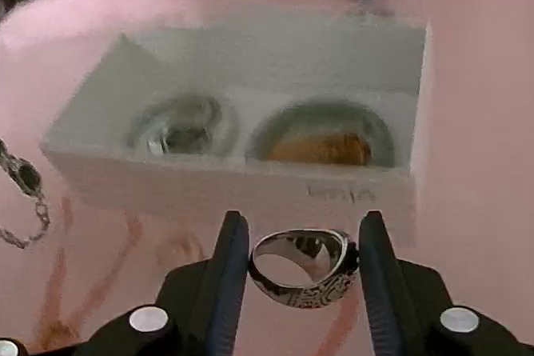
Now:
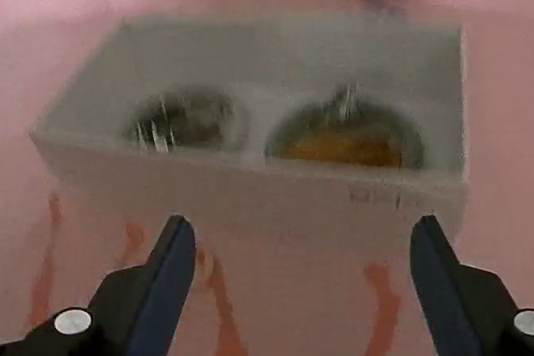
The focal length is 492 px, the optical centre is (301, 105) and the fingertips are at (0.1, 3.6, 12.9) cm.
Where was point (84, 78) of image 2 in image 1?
[85, 89]
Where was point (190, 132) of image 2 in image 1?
[182, 137]
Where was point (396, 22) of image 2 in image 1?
[363, 21]
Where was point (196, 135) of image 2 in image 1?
[186, 140]
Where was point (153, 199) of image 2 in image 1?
[151, 200]
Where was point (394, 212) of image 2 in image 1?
[351, 207]
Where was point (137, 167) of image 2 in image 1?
[136, 171]
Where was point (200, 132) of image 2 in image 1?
[190, 136]
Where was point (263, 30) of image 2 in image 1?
[248, 36]
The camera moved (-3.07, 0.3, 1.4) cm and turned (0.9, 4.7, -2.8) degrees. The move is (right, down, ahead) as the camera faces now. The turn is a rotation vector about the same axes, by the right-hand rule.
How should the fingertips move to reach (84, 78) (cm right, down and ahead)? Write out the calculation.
In image 1: (85, 89)
Lens distortion: large, but it has little effect on this depth
With the camera's turn undone = (85, 89) rotated by (-0.9, -4.7, 2.8) degrees = (36, 84)
Parallax in x = 36 - 84 = -48 px
Pixels from centre = 36 - 301 = -265 px
Depth = (focal length * move right - pixels from centre * move ahead) / parallax = (492 * (-3.07) - (-265) * 1.4) / (-48) = (-1510.44 - (-371)) / (-48) = -1139.44 / (-48) = 23.7 cm
Right of the camera ≈ -11.3 cm
Down from the camera ≈ -1.5 cm
Offset = (right, down, depth) - fingertips = (-11.3, -1.5, 23.7) - (0.1, 3.6, 12.9) = (-11.4, -5.1, 10.8) cm
Would closing now pinch that exact spot? no
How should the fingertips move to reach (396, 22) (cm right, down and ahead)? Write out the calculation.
In image 1: (363, 21)
Lens distortion: small
With the camera's turn undone = (363, 21) rotated by (-0.9, -4.7, 2.8) degrees = (326, 32)
Parallax in x = 326 - 396 = -70 px
Pixels from centre = 326 - 301 = 25 px
Depth = (focal length * move right - pixels from centre * move ahead) / parallax = (492 * (-3.07) - 25 * 1.4) / (-70) = (-1510.44 - 35) / (-70) = -1545.44 / (-70) = 22.1 cm
Right of the camera ≈ 4.4 cm
Down from the camera ≈ -3.8 cm
Offset = (right, down, depth) - fingertips = (4.4, -3.8, 22.1) - (0.1, 3.6, 12.9) = (4.3, -7.4, 9.2) cm
Would closing now pinch that exact spot? no
